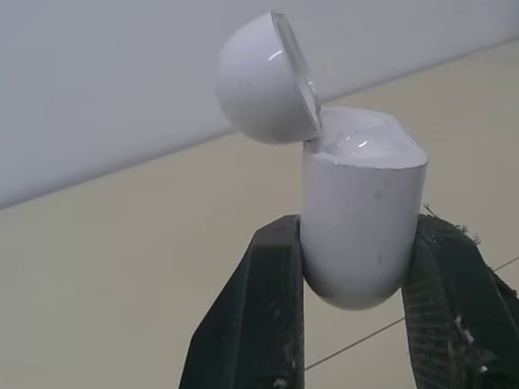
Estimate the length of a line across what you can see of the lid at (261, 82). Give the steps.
True size ≈ 1.9 cm
Opposite edges: (243, 26), (282, 142)
Size in pixels = √((282 − 243)² + (142 − 26)²) = 122 px
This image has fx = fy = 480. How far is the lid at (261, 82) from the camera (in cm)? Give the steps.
Depth = focal length × true size ÷ size in pixels = 480 × 1.9 ÷ 122 = 7.5 cm
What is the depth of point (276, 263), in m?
0.073
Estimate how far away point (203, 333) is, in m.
0.067
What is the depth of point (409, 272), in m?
0.085
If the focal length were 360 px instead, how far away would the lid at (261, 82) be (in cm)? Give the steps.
Depth = focal length × true size ÷ size in pixels = 360 × 1.9 ÷ 122 = 5.6 cm
